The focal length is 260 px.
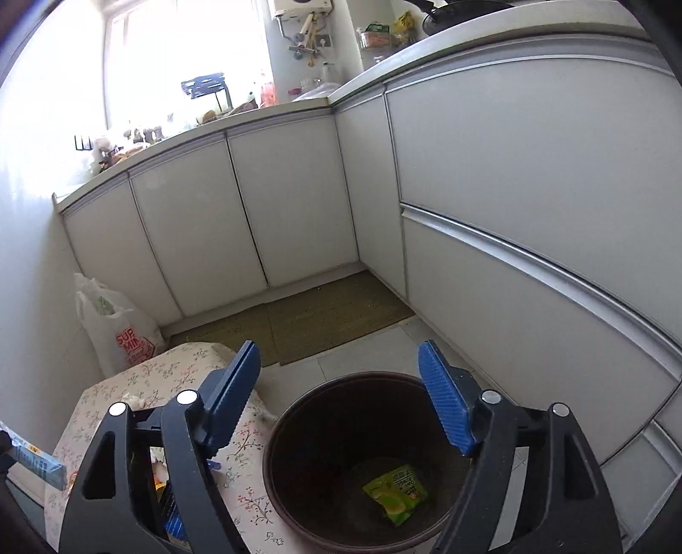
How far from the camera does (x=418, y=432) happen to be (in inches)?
14.54

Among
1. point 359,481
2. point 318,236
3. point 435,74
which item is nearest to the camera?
point 435,74

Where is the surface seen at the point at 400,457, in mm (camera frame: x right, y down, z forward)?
(123, 379, 449)

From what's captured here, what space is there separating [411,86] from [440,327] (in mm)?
593

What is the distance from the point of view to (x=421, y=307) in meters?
0.737

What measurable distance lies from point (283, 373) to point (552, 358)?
2.317ft

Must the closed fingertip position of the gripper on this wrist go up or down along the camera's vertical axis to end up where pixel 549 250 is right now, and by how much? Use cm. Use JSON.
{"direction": "up", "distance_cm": 7.6}

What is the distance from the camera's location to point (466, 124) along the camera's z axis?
351 mm

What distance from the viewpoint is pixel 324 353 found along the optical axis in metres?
0.807

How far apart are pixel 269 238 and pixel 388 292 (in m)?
0.510

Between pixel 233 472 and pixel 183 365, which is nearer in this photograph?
pixel 233 472

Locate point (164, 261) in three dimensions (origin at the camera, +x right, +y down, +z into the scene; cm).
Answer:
(-68.0, -6.5, 84.3)

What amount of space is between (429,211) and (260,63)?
1390mm

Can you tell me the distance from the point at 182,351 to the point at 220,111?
44.90 inches

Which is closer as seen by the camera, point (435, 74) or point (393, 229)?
point (435, 74)

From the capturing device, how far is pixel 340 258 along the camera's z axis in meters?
1.112

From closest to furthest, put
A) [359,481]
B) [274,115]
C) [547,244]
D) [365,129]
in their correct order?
1. [547,244]
2. [359,481]
3. [365,129]
4. [274,115]

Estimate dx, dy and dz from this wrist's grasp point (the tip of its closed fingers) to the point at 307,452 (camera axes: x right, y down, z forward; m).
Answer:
(-0.054, 0.237, 0.214)

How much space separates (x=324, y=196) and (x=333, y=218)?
98 millimetres

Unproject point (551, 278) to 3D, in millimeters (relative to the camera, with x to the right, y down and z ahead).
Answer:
(306, 1, 293)

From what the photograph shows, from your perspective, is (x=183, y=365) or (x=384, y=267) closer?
(x=183, y=365)

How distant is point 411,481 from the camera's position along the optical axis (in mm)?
382

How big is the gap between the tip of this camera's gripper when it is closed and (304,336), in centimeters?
79.6

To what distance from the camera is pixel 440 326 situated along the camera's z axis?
659 mm

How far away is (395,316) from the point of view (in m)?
0.902

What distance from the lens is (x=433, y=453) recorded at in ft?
1.157

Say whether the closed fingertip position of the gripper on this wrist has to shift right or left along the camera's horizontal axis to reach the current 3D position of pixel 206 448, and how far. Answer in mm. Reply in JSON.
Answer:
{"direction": "left", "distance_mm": 39}
